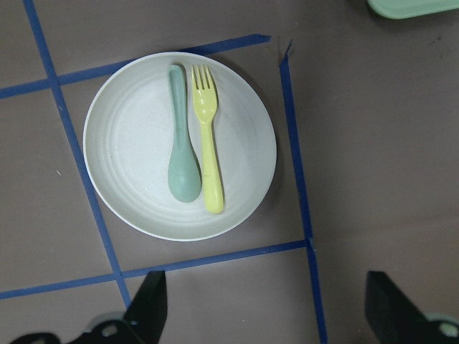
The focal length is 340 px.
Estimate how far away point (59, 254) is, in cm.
41.2
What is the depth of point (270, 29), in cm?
33.9
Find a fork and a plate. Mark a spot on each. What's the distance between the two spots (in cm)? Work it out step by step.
Fork: pixel (204, 92), depth ≈ 34.5 cm
Plate: pixel (128, 136), depth ≈ 37.0 cm
Difference across the image ≈ 9.7 cm
Depth difference = 37.0 - 34.5 = 2.5 cm
Straight-line distance = √(difference across the image² + depth difference²) = √(9.7² + 2.5²) = 10.0 cm
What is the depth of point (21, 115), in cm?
36.2
